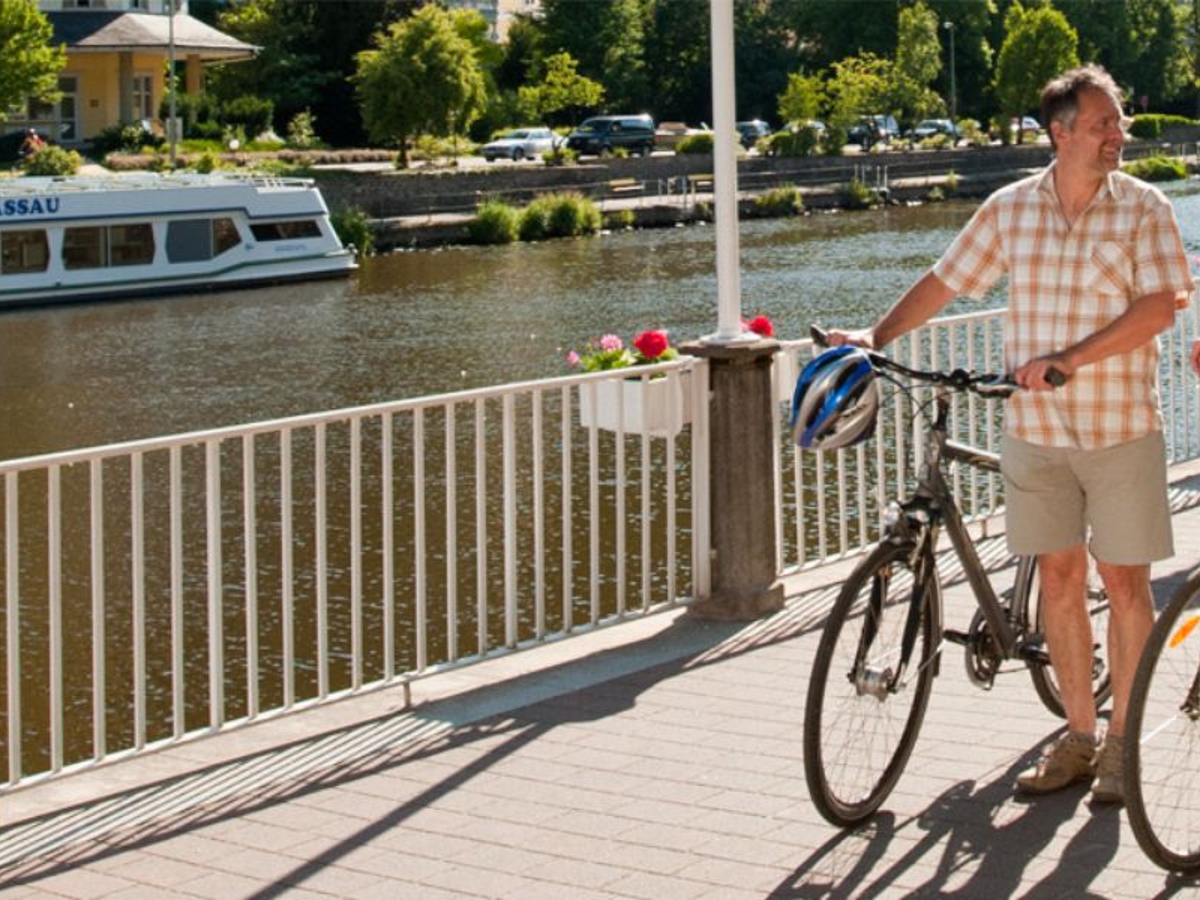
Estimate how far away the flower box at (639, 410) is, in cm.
919.5
